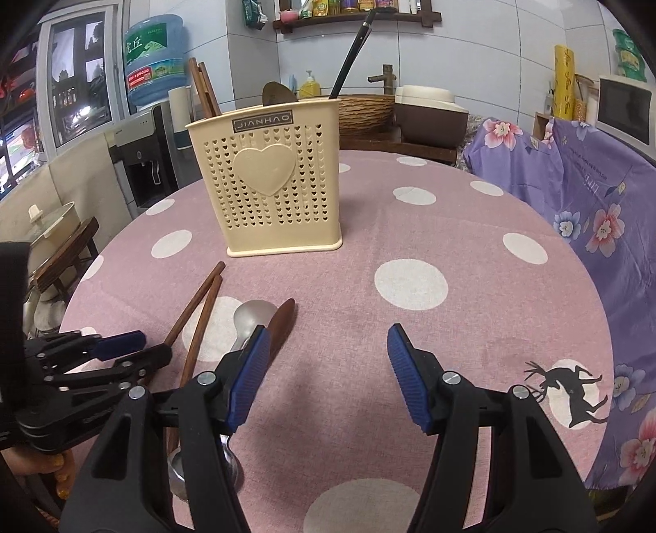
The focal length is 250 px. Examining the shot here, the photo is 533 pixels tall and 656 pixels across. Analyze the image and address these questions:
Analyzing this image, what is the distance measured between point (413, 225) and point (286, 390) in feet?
0.798

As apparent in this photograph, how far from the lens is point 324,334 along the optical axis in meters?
0.189

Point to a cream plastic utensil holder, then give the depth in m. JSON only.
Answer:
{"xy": [267, 181], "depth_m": 0.218}

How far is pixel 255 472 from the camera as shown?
0.351ft

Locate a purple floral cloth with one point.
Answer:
[595,213]

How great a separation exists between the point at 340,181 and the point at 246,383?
0.401m

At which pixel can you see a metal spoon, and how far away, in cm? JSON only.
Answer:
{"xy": [254, 316], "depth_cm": 19.9}

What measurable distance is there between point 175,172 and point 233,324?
85.4cm

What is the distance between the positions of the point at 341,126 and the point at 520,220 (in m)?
0.634

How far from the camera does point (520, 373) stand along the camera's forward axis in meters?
0.138

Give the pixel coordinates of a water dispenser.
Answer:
[152,135]

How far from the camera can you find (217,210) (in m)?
0.237

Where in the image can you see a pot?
[62, 238]

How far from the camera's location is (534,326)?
16.8 centimetres

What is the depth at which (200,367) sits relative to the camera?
0.544 ft

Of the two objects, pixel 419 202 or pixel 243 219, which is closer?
pixel 243 219

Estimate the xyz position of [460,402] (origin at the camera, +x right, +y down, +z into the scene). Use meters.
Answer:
(0.041, 0.043, 0.062)

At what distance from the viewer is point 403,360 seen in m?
0.096

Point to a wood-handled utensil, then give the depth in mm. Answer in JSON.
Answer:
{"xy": [283, 324], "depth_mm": 188}

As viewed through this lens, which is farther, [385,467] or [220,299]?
[220,299]

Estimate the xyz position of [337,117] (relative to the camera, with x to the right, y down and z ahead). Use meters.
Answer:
(0.007, -0.123, 0.186)

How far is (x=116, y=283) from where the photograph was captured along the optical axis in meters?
0.250

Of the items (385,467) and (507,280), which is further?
(507,280)
